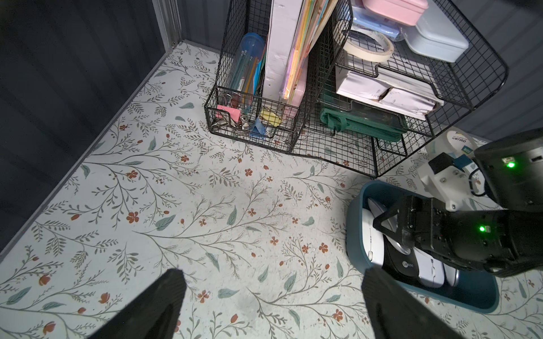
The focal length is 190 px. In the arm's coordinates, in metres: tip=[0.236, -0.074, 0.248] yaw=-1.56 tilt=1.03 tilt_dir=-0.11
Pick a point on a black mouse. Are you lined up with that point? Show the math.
Black mouse: pixel (408, 265)
Where the gripper would land if lowered vertically: (239, 288)
Offset right in the image ≈ 0.286 m
Offset up in the image ≈ 0.033 m
Image right, in the arm's axes = (cos(yaw), sin(yaw)) = (cos(-1.56), sin(-1.56)) = (0.011, -1.000)
Image up, in the arm's axes = (-sin(yaw), cos(yaw)) = (1.000, 0.011)
Move = offset right × image right + offset up × image up = 0.286 × (0.011, -1.000) + 0.033 × (1.000, 0.011) = (0.036, -0.286) m
Target = tip + move = (0.236, -0.074) + (0.036, -0.286) = (0.272, -0.360) m
Distance to move = √(0.036² + (-0.286)²) = 0.288 m
Lined up (within 0.02 m)? 0.288 ≥ 0.02, so no
